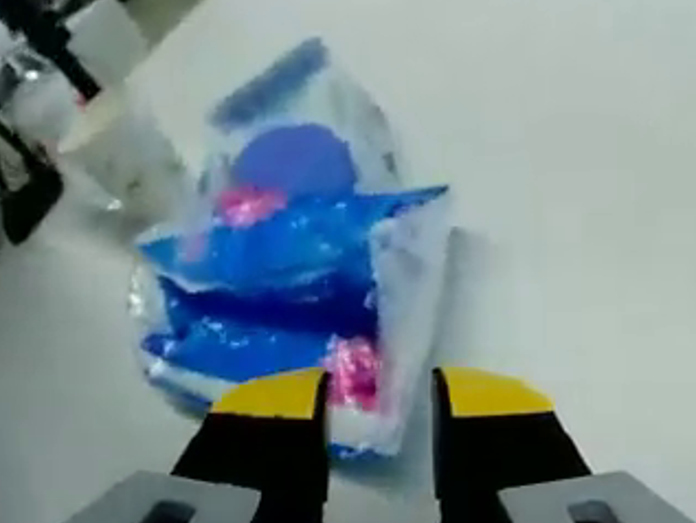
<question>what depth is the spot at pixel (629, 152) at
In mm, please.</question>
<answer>166mm</answer>
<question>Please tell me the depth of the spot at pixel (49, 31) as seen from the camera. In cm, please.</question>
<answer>48.1cm</answer>
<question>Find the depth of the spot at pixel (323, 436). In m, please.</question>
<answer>0.086m</answer>
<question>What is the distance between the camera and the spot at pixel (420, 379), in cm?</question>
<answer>16.4cm</answer>
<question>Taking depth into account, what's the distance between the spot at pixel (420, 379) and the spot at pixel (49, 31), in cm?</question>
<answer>63.5cm</answer>
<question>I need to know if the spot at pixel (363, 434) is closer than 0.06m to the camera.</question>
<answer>no</answer>
